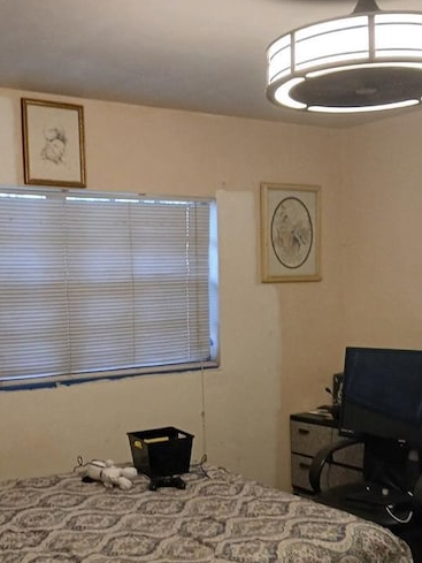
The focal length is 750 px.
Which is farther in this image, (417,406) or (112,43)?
(417,406)

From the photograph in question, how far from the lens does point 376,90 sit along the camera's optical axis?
2.48 m

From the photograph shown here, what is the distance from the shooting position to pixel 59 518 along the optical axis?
2.82 meters

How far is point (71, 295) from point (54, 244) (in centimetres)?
27

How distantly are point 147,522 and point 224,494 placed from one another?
454mm

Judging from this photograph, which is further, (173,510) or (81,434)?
(81,434)

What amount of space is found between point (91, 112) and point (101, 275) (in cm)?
82

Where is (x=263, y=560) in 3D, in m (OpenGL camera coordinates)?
(0.17, -0.91, -2.37)

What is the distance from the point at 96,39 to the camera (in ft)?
9.56

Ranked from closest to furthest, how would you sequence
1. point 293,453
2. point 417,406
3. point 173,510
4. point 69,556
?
1. point 69,556
2. point 173,510
3. point 417,406
4. point 293,453

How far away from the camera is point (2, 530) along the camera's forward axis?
2.68m

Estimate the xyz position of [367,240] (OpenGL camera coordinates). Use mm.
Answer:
(955, 247, -4667)

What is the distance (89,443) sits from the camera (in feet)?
12.4

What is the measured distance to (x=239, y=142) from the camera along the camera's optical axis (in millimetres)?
4377

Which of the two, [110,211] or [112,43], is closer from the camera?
[112,43]

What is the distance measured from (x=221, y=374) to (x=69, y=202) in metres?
1.31

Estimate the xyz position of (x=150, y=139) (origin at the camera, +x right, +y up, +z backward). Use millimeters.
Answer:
(-327, 747, -4038)

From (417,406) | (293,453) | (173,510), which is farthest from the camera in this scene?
(293,453)

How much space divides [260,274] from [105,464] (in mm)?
1584

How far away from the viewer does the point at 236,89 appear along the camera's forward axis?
146 inches

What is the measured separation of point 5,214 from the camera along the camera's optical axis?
359cm

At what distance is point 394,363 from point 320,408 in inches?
41.1

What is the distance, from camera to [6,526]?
2.72 m
